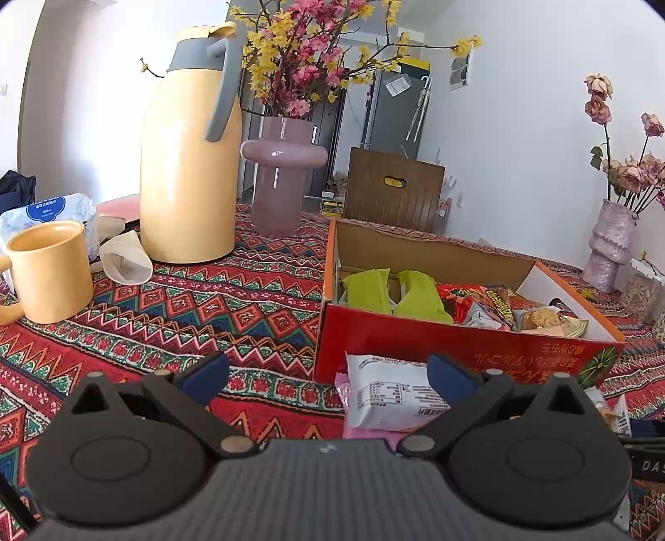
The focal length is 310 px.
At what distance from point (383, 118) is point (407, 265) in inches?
112.08

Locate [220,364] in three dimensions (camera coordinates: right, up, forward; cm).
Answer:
(-4.6, -3.7, 12.3)

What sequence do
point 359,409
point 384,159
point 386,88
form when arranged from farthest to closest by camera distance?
point 386,88 → point 384,159 → point 359,409

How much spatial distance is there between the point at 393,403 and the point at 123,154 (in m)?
3.125

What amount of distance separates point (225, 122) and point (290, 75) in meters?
0.164

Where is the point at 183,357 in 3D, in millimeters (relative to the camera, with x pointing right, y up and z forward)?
(-113, -62, 218)

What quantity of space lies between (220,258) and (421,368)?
308 millimetres

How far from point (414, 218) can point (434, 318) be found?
1034 mm

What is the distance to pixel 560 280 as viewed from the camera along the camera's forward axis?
34.1 centimetres

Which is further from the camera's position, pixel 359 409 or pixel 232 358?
pixel 232 358

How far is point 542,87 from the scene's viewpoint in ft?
3.228

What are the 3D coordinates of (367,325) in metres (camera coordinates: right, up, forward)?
(0.025, -0.031, 0.198)

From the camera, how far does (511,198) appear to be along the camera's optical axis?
1312 millimetres

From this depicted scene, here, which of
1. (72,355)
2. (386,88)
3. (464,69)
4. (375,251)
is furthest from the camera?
(386,88)

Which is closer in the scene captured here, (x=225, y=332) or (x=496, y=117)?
(x=225, y=332)

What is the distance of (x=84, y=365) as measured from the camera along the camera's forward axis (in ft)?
0.591

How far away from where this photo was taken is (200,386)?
104mm

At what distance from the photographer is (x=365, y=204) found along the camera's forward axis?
122.0 cm

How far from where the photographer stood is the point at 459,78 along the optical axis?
1858 mm

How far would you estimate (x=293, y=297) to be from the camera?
33.5 centimetres

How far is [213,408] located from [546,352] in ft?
0.844

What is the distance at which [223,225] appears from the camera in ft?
1.258

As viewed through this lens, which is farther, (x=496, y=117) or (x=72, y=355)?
(x=496, y=117)
